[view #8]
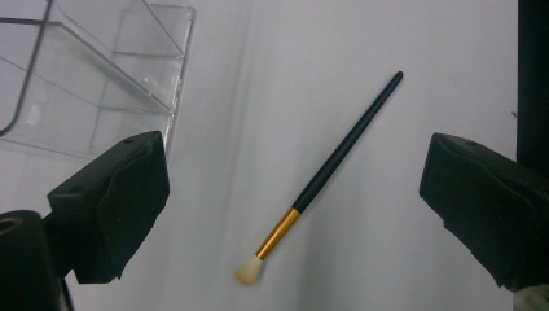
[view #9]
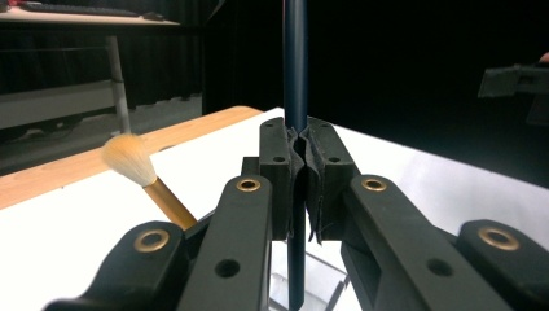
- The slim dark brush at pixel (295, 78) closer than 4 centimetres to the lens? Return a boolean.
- False
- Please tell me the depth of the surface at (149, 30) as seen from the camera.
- 116.7 centimetres
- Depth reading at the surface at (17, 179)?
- 31.6 centimetres
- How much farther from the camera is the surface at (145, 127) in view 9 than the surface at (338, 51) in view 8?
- 179.0 centimetres
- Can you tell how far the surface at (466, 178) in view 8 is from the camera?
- 7.4 centimetres
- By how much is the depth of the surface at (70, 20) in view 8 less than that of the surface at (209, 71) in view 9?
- 118.0 centimetres
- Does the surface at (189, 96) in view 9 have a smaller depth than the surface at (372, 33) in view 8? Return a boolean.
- False
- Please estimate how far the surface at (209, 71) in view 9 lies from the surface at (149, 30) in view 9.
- 31.8 centimetres
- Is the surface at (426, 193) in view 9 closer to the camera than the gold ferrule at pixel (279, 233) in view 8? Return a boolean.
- False
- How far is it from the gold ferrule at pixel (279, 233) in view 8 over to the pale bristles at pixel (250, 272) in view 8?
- 2.8 centimetres
